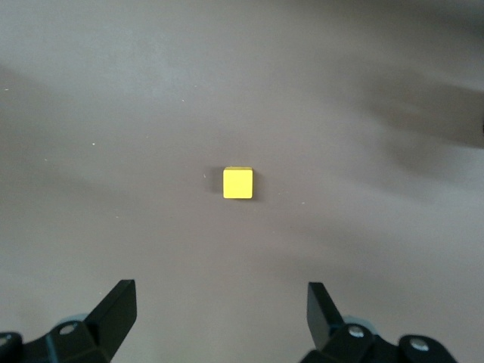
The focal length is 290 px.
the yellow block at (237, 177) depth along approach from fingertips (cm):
34.9
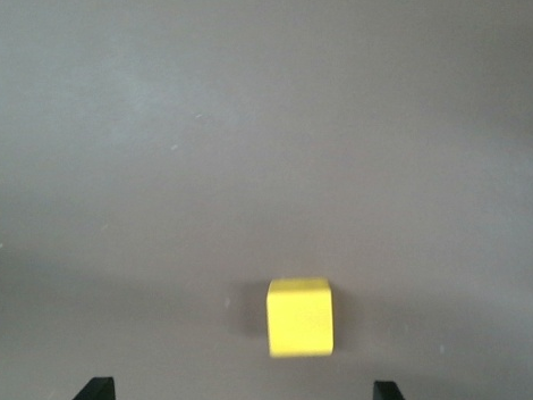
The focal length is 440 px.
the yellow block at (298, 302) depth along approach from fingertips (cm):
17.8
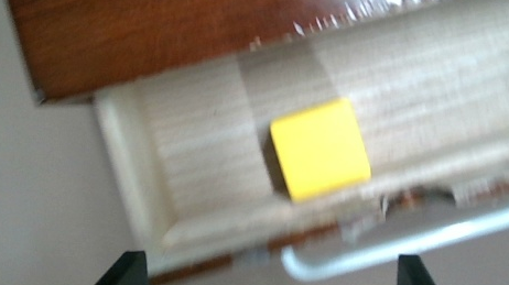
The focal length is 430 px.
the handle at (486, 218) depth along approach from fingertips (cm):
10.3
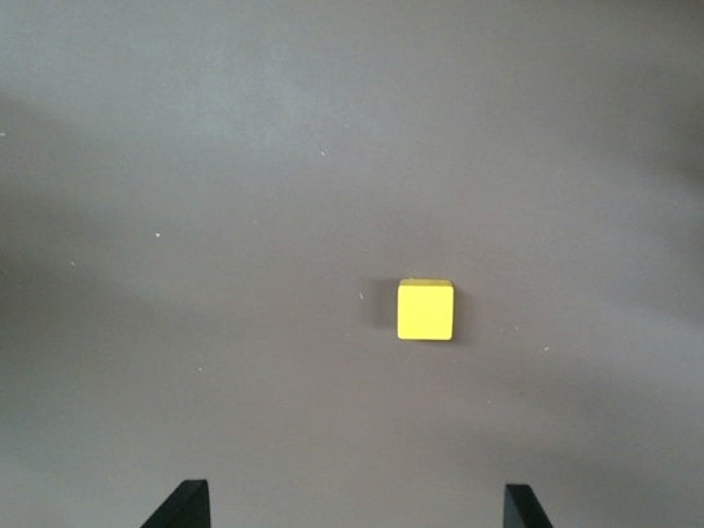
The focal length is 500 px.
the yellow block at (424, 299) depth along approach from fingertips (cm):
30.1
